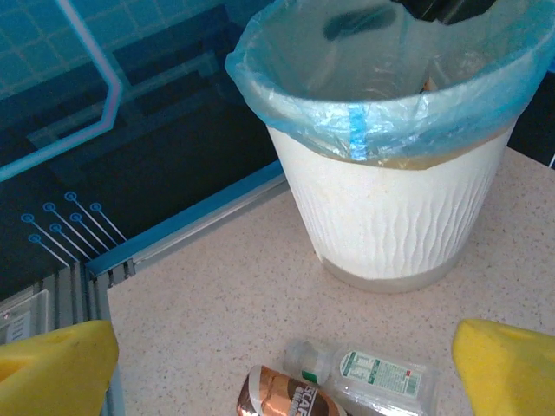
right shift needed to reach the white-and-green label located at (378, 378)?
yes
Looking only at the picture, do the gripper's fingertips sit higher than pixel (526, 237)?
no
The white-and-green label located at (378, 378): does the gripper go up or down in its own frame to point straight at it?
down
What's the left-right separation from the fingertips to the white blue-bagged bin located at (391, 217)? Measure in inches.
4 inches to the right
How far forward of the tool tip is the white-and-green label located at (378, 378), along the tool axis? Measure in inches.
approximately 6 inches
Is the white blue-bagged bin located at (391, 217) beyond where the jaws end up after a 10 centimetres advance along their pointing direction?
yes
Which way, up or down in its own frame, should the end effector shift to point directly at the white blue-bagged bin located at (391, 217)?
down
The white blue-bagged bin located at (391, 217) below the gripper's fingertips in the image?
no
